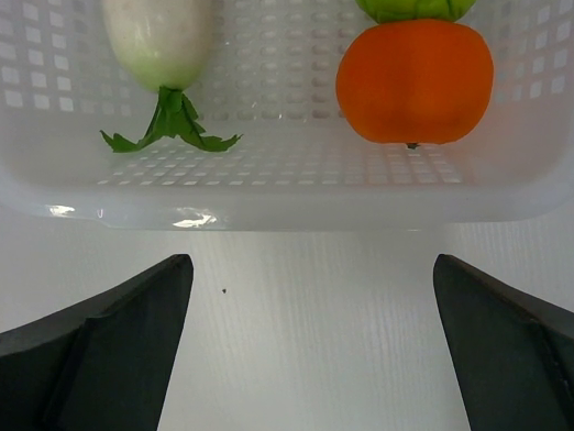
round orange fruit (x, y): column 415, row 80
the spot at pixel column 375, row 225 camera range: 170 mm.
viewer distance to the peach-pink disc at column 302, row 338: Not in this picture.
the spot at pixel column 278, row 0/the spot at pixel column 191, row 329 closer to camera: The spot at pixel column 278, row 0.
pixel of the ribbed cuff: Not in the image.
